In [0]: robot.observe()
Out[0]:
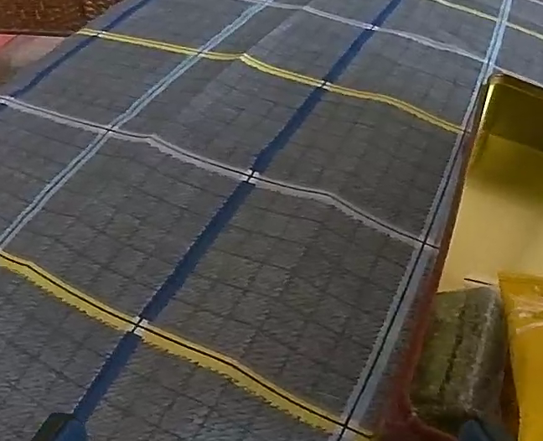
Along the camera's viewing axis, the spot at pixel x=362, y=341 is 22 cm out.
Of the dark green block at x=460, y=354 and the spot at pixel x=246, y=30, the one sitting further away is the spot at pixel x=246, y=30.
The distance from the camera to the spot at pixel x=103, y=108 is 34 cm.
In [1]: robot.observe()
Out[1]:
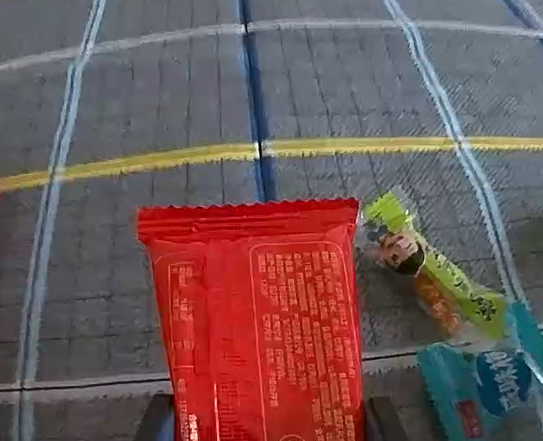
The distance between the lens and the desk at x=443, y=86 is 28 cm.
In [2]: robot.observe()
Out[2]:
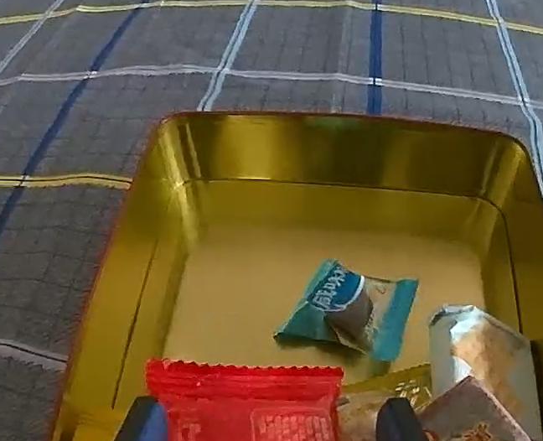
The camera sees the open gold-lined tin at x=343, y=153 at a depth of 25 cm.
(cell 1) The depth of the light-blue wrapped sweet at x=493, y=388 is 16 cm.
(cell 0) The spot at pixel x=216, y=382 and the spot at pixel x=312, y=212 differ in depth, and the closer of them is the spot at pixel x=216, y=382.
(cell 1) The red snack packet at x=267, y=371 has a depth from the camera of 11 cm.
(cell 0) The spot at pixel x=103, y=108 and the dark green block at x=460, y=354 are 28 cm apart.
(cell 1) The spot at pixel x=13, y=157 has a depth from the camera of 25 cm.
